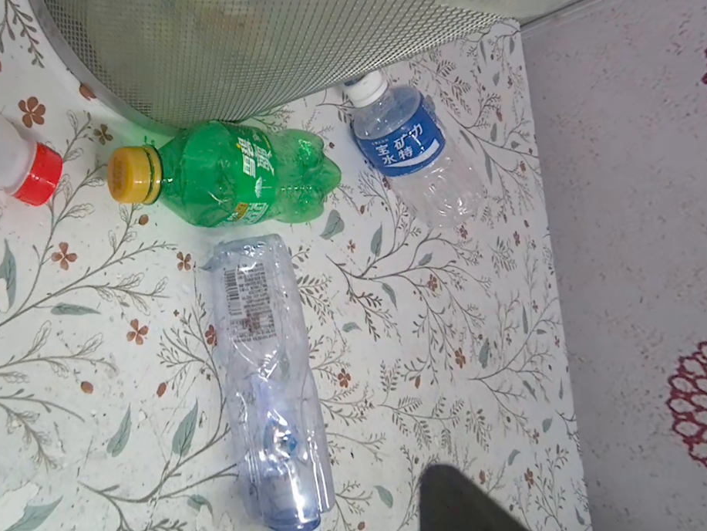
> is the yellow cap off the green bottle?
no, it's still on
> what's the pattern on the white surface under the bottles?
leafy sprigs and small flowers
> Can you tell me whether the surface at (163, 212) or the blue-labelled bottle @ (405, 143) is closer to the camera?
the surface at (163, 212)
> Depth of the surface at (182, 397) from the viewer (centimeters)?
about 31.1 cm
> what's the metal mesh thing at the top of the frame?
a mesh basket or bin
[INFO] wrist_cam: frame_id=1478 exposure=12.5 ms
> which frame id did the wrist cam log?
The wrist cam logged frame id 1478.
